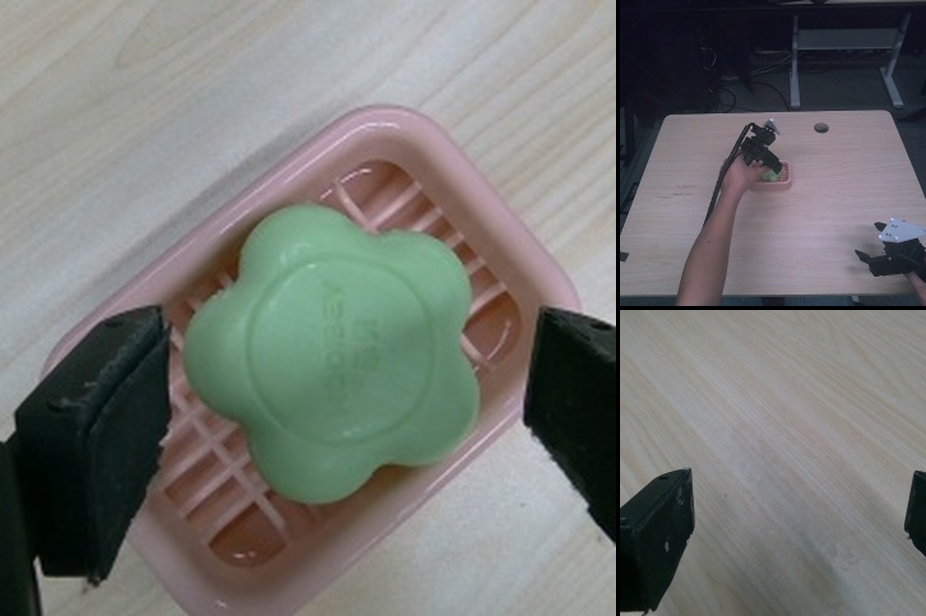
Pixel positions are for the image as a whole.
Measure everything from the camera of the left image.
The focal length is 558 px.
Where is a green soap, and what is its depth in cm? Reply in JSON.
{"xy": [329, 352], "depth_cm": 11.3}
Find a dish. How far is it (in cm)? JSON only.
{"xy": [527, 263], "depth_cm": 13.9}
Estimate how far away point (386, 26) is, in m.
0.175
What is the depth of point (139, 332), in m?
0.085
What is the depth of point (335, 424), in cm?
11.3
